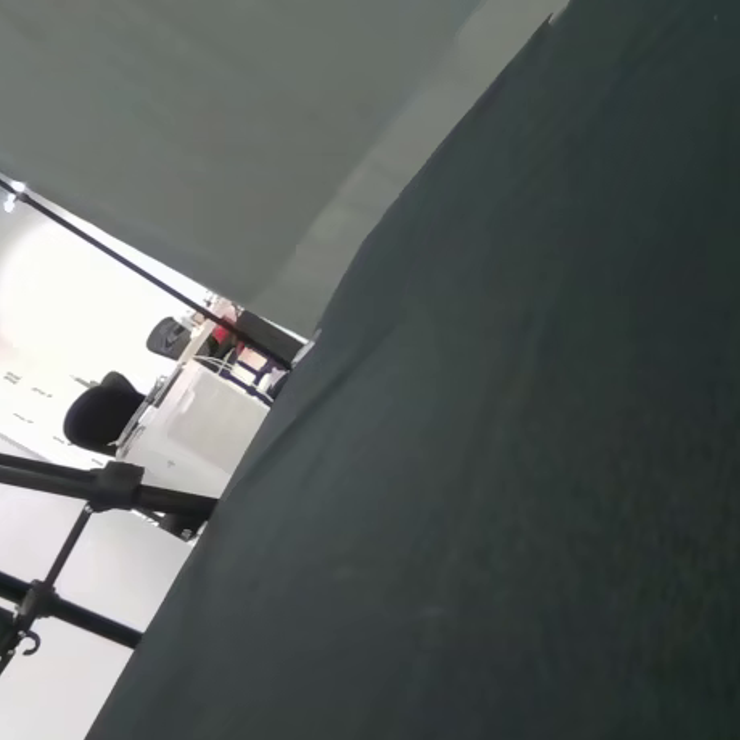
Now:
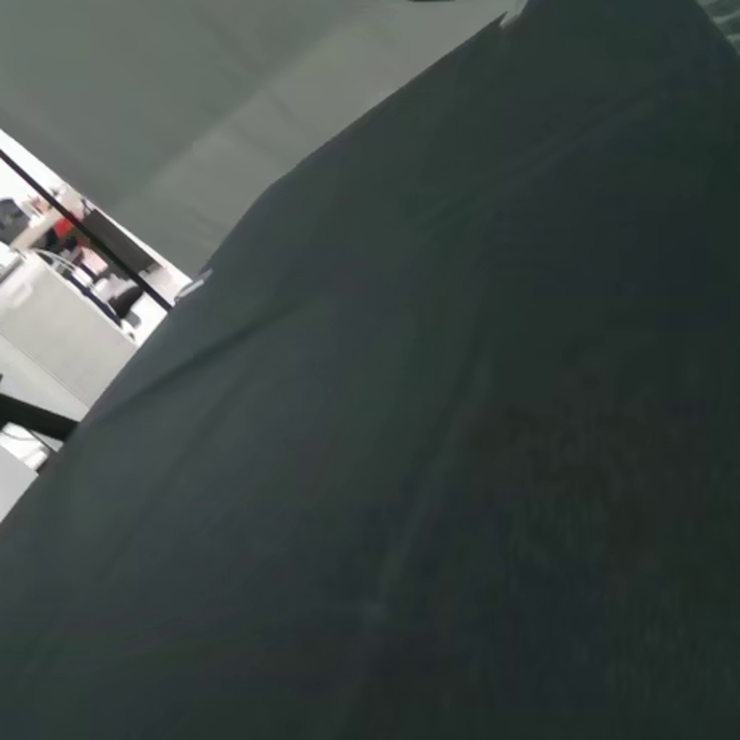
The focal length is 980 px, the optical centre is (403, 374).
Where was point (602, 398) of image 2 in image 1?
[639, 339]
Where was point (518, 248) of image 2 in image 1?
[565, 221]
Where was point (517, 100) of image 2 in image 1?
[563, 85]
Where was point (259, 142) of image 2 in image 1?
[372, 208]
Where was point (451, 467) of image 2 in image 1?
[507, 449]
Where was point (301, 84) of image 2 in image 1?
[400, 144]
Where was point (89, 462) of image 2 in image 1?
[225, 532]
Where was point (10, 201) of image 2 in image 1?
[170, 320]
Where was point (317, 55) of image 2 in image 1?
[409, 112]
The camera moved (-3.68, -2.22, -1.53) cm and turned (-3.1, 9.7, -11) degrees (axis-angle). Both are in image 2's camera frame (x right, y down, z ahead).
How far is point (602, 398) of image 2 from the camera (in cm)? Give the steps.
In image 1: (639, 339)
Lens distortion: small
Corrected for the turn = (639, 339) rotated by (3.1, -9.7, 11) degrees = (477, 317)
Disparity in x = 477 - 602 = -125 px
Pixels from centre = 477 - 403 = 74 px
Depth = (focal length · move right - pixels from centre · move ahead) / disparity = (980 · (-3.68) - 74 · (-1.53)) / (-125) = (-3606.4 - (-113.22)) / (-125) = -3493.18 / (-125) = 27.9 cm
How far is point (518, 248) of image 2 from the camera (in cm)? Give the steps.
In image 1: (565, 221)
Lens distortion: small
Corrected for the turn = (565, 221) rotated by (3.1, -9.7, 11) degrees = (430, 187)
Disparity in x = 430 - 518 = -88 px
Pixels from centre = 430 - 403 = 27 px
Depth = (focal length · move right - pixels from centre · move ahead) / disparity = (980 · (-3.68) - 27 · (-1.53)) / (-88) = (-3606.4 - (-41.31)) / (-88) = -3565.09 / (-88) = 40.5 cm
